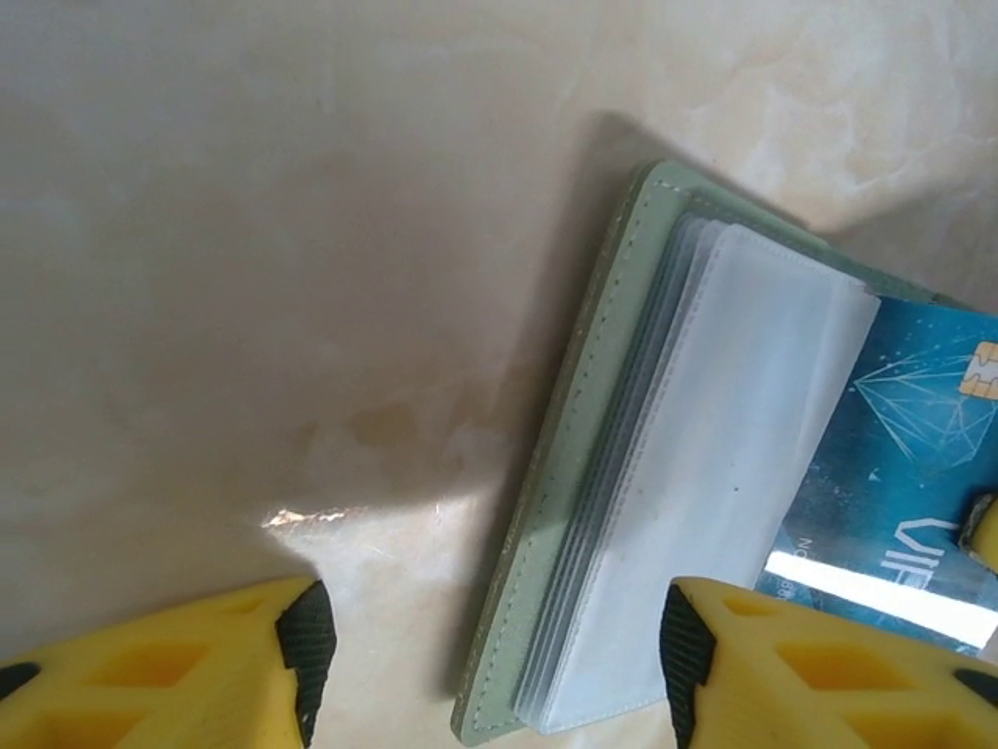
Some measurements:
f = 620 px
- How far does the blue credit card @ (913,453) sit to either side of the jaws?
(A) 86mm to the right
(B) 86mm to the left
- A
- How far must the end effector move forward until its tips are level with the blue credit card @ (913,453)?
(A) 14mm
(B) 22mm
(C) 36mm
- C
